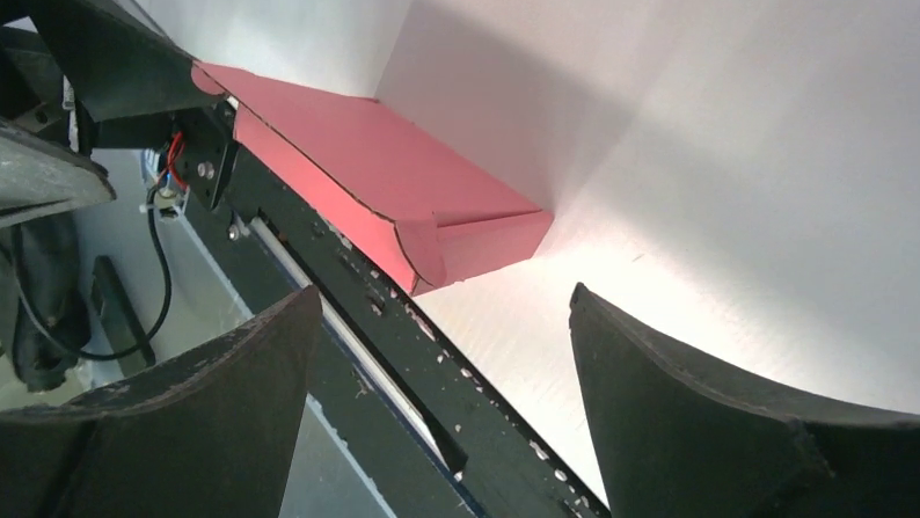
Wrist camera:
Give me the fingertip distance to the pink paper box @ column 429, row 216. Report lengths in centimeters. Tell me briefly.
Something like 2.6 cm.

